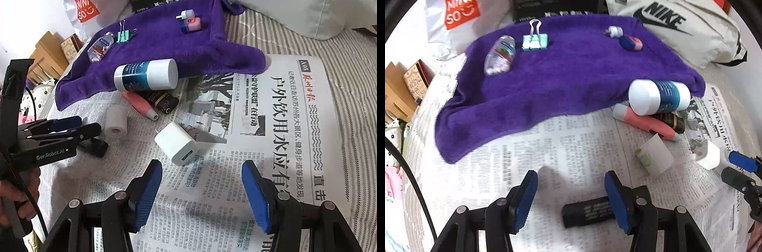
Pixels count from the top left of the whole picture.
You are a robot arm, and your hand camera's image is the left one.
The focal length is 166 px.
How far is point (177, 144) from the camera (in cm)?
13.7
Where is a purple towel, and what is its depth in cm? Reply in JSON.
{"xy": [161, 45], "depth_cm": 25.8}
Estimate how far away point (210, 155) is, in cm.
15.0
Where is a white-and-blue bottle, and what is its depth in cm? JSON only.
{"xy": [146, 75], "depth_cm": 17.0}
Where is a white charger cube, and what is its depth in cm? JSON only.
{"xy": [177, 144], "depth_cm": 13.7}
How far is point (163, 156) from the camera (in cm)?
16.1
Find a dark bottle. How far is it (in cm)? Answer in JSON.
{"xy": [162, 100], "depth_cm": 18.5}
